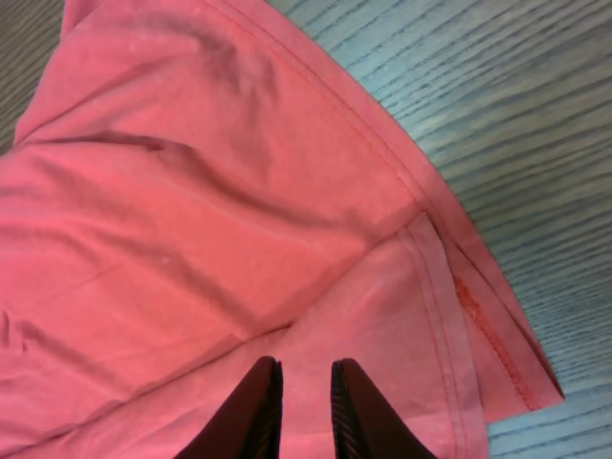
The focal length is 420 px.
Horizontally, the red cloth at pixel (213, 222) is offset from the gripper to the left.
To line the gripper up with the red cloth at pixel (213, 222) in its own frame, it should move 0.059 m to the left and 0.034 m down.
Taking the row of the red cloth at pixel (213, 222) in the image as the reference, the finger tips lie below it.
